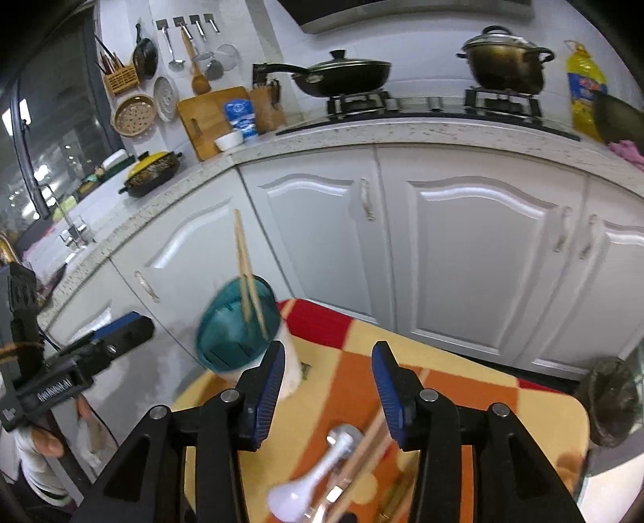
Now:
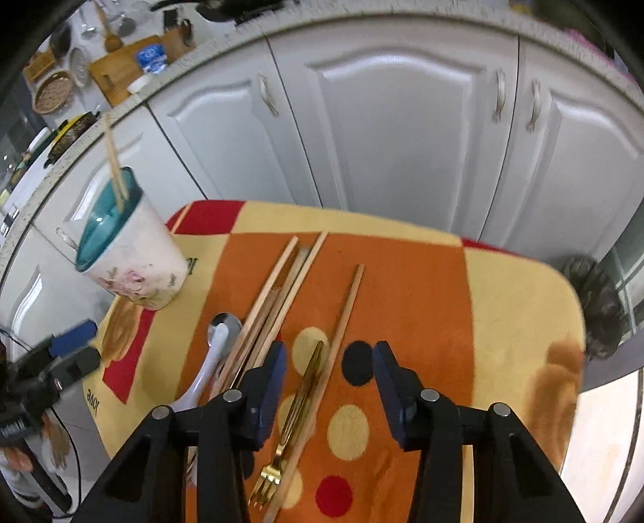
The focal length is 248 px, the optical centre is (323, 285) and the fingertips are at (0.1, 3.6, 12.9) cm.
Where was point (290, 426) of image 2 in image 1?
[392, 507]
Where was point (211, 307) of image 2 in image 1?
[328, 416]
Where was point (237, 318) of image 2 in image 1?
[357, 430]
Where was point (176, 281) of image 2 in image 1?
[293, 384]
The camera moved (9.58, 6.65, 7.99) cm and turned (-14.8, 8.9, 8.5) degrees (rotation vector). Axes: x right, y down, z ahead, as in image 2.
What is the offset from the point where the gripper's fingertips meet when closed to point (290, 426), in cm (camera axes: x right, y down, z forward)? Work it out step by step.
In image 1: (392, 507)
Lens distortion: too large to triangulate
Depth by eye ~ 16.6 cm
Right of the camera ~ -2.5 cm
Down from the camera ~ 10.8 cm
From the fingertips = (right, down, depth) - fingertips = (-2.5, 10.8, 16.6) - (0.1, 3.6, 12.9) = (-2.6, 7.2, 3.7) cm
Would closing now pinch that exact spot? no
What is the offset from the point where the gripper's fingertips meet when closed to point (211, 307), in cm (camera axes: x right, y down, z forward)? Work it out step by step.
In image 1: (328, 416)
Lens distortion: too large to triangulate
Depth by eye ~ 24.1 cm
Right of the camera ~ -11.7 cm
Down from the camera ~ 2.4 cm
From the fingertips = (right, down, depth) - fingertips = (-11.7, 2.4, 24.1) - (0.1, 3.6, 12.9) = (-11.8, -1.2, 11.2) cm
Would closing now pinch that exact spot? no
